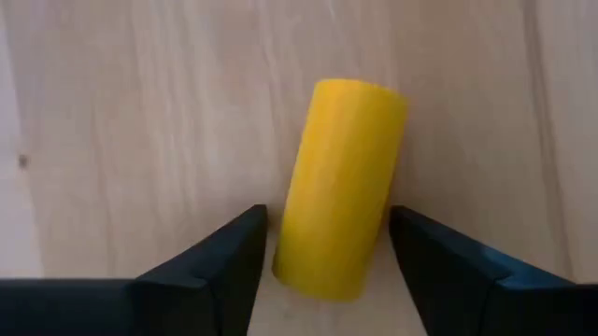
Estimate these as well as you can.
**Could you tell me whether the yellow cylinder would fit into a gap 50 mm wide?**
Yep

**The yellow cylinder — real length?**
In real life, the yellow cylinder is about 58 mm long.

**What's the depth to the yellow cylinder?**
The yellow cylinder has a depth from the camera of 79 mm.

